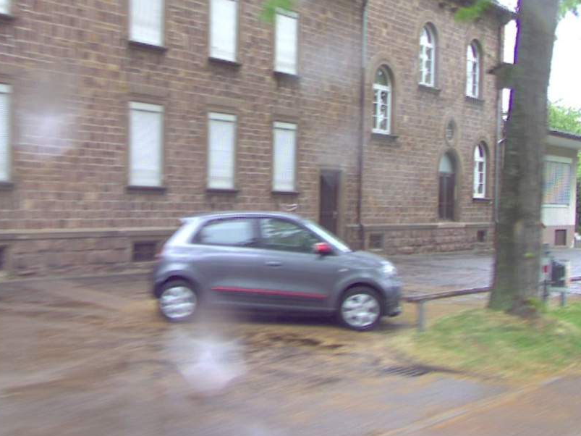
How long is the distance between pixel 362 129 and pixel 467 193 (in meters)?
7.82

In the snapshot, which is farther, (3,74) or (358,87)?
(358,87)

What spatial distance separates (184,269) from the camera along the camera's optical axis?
32.7 ft

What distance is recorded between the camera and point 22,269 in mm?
13975

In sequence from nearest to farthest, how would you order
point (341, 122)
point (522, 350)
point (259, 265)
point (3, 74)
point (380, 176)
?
1. point (522, 350)
2. point (259, 265)
3. point (3, 74)
4. point (341, 122)
5. point (380, 176)

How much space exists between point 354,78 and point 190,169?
7.88m

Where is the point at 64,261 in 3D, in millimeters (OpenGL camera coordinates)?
(-4800, -891, -14839)

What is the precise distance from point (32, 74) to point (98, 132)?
79.6 inches

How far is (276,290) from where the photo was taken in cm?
1000

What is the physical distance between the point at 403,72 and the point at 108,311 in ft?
60.6

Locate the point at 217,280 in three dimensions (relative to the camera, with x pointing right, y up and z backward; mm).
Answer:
(-1010, -839, -10011)

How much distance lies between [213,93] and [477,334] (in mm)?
11315

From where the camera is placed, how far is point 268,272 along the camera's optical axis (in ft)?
32.8

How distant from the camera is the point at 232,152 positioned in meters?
19.3

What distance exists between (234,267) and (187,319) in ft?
3.11

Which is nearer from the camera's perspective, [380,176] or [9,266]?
[9,266]

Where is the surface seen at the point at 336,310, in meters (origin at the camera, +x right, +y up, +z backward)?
(0.60, -1.21, -10.15)

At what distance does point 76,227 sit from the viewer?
49.6 ft

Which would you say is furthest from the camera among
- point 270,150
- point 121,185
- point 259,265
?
point 270,150

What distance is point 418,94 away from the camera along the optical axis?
27.2 m

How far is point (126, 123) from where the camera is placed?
1628 cm

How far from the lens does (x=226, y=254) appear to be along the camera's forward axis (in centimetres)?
1002
